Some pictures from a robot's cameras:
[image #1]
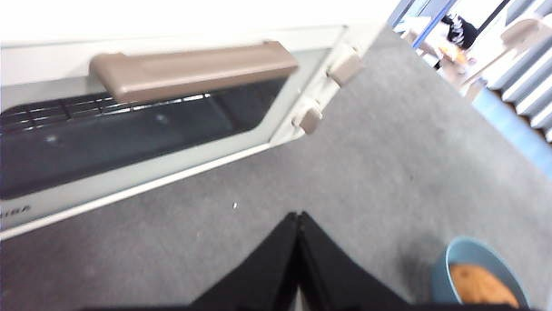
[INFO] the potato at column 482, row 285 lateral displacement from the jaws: 193 mm to the right
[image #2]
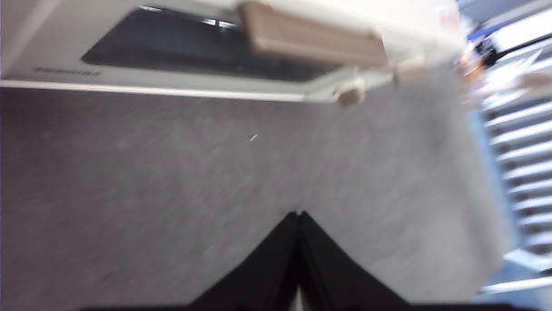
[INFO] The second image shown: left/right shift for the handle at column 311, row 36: 7 mm to the right
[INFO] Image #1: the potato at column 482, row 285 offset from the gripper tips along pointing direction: 252 mm
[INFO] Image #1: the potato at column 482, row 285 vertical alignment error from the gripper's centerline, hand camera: 223 mm down
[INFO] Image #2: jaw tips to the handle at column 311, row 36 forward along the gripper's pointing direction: 150 mm
